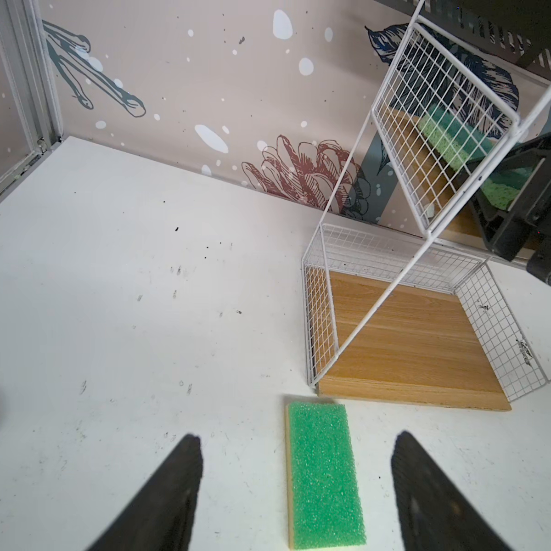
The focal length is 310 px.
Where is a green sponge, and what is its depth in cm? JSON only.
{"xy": [326, 517], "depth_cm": 28.2}
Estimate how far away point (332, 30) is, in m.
0.455
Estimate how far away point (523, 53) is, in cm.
33.6
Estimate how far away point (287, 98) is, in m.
0.518
